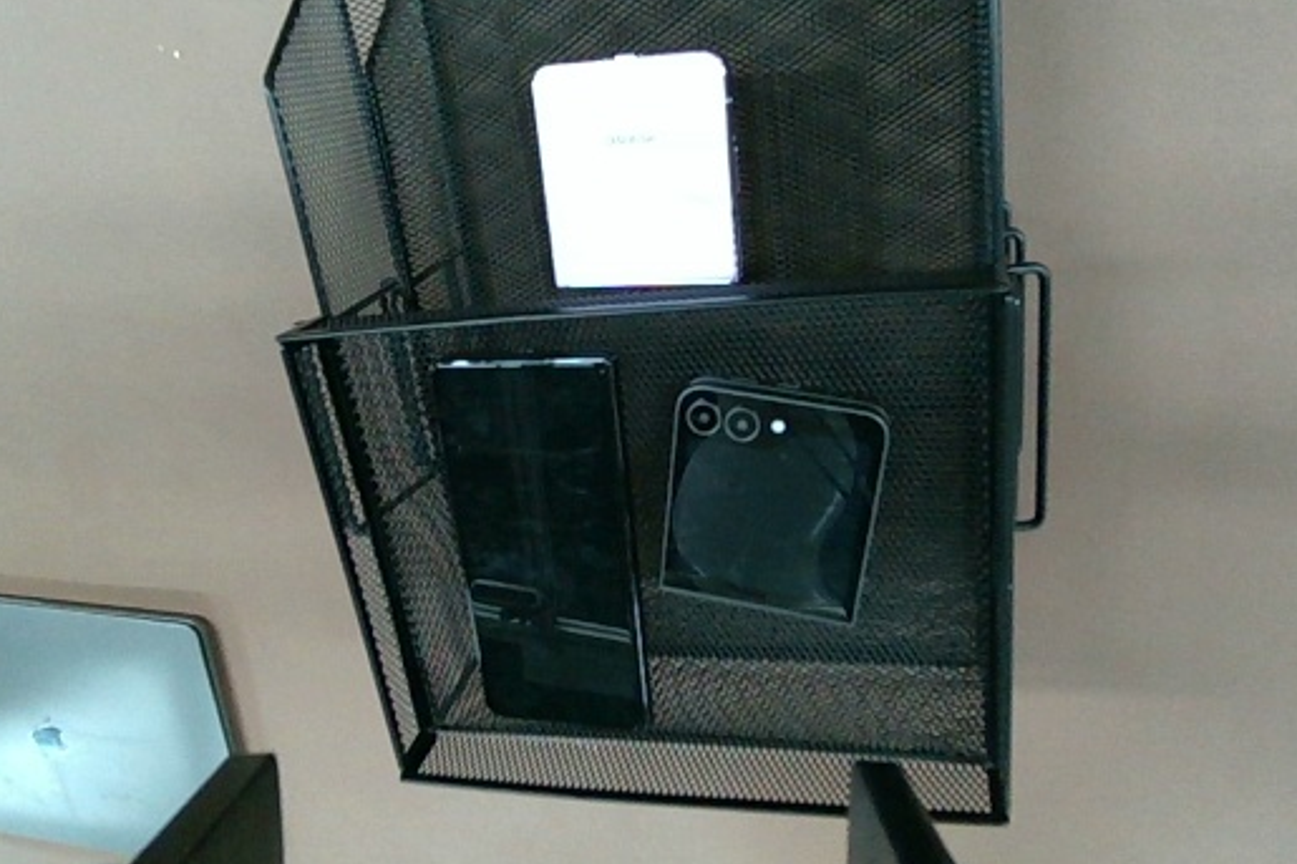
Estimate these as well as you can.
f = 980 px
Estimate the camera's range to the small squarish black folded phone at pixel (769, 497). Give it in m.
About 0.334 m.
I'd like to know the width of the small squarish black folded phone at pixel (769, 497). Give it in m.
About 0.069 m.
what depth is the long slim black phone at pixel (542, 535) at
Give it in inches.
About 14.4 in.
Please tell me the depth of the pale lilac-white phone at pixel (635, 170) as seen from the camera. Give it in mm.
About 357 mm.
